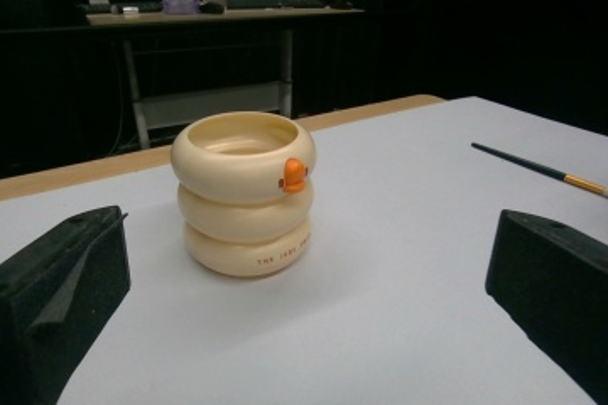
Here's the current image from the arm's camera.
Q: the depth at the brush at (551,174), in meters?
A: 0.405 meters from the camera.
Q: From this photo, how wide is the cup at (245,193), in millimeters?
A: 95 millimeters, roughly.
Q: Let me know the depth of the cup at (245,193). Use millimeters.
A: 229 millimeters from the camera.
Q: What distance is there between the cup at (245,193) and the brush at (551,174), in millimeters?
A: Roughly 373 millimeters.
